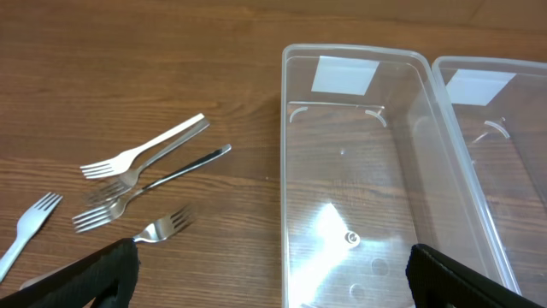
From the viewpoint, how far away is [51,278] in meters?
0.066

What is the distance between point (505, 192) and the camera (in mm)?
372

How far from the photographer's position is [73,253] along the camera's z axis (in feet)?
0.991

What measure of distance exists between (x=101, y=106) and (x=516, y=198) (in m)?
0.595

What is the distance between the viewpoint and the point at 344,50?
0.351m

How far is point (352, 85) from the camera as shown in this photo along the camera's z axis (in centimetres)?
39.7

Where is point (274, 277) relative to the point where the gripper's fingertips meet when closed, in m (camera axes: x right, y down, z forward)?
(0.001, 0.100, 0.208)

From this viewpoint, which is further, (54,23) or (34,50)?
(54,23)

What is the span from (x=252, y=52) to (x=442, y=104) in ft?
1.012

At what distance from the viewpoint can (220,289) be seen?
29.3 centimetres

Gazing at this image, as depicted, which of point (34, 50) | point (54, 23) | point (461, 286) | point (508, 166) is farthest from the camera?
point (54, 23)

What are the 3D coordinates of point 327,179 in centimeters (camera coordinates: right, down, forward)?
(7.0, 3.2, 36.6)

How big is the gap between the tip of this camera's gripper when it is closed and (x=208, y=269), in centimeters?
23.8

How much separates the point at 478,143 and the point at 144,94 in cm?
50.8

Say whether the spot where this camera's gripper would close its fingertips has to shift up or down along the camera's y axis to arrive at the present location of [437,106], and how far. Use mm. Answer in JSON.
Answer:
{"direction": "up", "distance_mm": 89}

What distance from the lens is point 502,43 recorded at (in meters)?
0.534

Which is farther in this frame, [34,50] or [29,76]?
[34,50]

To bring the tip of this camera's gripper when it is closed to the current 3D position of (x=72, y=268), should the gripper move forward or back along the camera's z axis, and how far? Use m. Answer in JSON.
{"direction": "back", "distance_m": 0.025}

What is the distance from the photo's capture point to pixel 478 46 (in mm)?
525

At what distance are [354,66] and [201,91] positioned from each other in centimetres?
22.9

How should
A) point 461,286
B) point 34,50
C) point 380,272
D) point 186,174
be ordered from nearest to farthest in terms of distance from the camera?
1. point 461,286
2. point 380,272
3. point 186,174
4. point 34,50

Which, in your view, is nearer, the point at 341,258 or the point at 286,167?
the point at 341,258

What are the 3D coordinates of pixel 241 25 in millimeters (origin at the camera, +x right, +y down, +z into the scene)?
(-62, -243, 518)

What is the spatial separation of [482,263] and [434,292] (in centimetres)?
22.3

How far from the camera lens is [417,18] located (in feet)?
1.812

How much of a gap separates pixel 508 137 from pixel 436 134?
7.94 inches

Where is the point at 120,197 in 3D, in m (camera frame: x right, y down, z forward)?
(-0.187, 0.051, 0.335)
